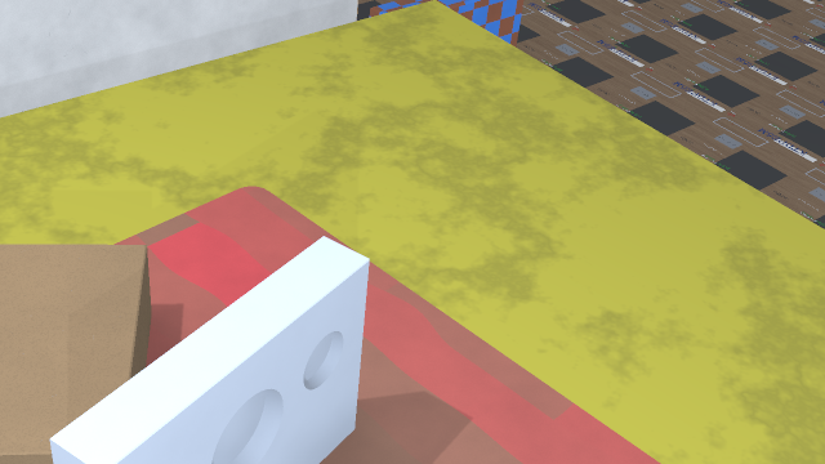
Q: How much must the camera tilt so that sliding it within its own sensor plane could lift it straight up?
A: 36 degrees.
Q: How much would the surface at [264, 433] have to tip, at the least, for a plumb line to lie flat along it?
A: 42 degrees.
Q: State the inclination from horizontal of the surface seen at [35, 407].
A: 0 degrees.
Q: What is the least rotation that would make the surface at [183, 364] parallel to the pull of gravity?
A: 90 degrees.
